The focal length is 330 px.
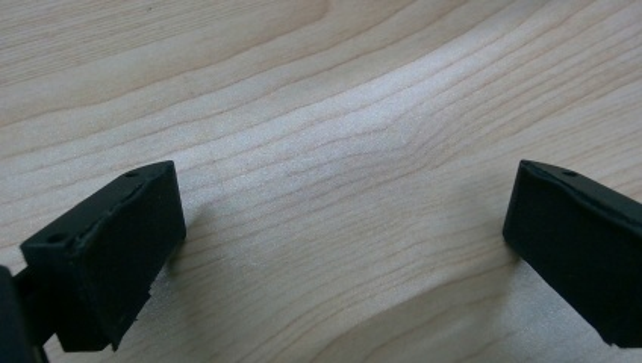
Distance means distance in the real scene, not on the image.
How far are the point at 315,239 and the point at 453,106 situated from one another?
0.226 ft

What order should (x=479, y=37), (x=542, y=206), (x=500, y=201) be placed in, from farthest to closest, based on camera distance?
1. (x=479, y=37)
2. (x=500, y=201)
3. (x=542, y=206)

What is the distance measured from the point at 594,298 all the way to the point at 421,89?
0.082 meters

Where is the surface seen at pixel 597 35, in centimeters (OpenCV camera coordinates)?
(11.2, -5.9, 13.2)

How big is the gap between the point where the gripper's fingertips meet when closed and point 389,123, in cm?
2.7

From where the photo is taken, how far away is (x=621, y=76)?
124 millimetres

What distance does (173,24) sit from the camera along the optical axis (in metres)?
0.131

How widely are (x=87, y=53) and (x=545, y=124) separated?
0.172 metres

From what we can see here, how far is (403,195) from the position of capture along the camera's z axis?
105 mm

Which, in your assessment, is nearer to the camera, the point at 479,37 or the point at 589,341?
the point at 589,341

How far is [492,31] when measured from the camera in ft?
0.434

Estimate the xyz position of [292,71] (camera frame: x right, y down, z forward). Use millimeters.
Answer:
(-11, -41, 123)

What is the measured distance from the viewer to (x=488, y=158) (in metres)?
0.110

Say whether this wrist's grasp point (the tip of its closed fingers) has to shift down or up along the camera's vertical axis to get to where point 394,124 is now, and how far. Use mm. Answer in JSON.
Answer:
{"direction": "up", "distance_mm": 22}

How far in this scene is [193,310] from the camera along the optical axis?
92mm

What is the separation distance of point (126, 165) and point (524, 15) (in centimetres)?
16.4

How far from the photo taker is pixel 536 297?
9.4cm

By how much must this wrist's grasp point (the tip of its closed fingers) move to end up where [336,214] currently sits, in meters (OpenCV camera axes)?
(-0.005, 0.008, -0.009)

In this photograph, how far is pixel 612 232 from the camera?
0.060 meters

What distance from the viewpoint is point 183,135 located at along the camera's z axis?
0.112 metres

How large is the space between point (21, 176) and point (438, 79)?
147mm

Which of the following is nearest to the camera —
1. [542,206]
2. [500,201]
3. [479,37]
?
[542,206]

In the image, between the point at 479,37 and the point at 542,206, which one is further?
the point at 479,37

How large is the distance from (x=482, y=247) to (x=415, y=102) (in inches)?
2.14

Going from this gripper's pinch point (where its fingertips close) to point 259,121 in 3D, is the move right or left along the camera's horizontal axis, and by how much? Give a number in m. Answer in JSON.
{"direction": "left", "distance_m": 0.031}

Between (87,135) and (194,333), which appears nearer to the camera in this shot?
(194,333)

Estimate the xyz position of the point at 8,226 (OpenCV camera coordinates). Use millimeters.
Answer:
(-96, 14, 100)
